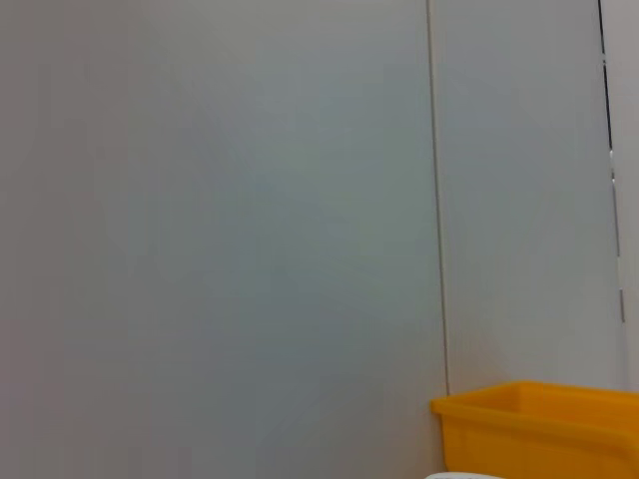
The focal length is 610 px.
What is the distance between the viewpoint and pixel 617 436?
43.1 centimetres

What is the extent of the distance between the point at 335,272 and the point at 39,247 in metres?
0.232

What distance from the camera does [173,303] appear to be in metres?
0.404

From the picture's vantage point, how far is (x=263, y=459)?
0.443m

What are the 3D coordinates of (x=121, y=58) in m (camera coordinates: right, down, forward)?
(-0.122, -0.117, 0.391)

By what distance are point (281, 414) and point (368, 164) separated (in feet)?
0.741

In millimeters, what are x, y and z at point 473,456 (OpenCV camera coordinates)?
(142, 189, 540)

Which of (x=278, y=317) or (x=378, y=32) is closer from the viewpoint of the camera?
(x=278, y=317)

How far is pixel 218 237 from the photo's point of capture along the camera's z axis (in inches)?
16.90

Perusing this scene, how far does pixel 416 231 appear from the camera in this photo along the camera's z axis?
1.882ft

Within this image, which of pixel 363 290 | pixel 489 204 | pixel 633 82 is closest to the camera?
pixel 363 290

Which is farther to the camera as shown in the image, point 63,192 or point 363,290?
point 363,290

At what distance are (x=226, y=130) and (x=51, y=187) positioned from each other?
0.130m

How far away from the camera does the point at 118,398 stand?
1.236 feet

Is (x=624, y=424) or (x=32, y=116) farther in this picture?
(x=624, y=424)

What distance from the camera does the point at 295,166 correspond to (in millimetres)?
480

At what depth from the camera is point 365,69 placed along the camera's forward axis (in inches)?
21.33

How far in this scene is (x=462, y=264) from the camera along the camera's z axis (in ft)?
2.030

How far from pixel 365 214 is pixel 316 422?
0.589 ft

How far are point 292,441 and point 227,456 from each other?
57mm

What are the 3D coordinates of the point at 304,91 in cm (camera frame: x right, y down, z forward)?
(-0.7, -12.2, 49.1)

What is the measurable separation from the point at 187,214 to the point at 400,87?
0.263 metres

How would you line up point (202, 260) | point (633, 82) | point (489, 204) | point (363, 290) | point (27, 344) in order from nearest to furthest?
point (27, 344) < point (202, 260) < point (363, 290) < point (489, 204) < point (633, 82)
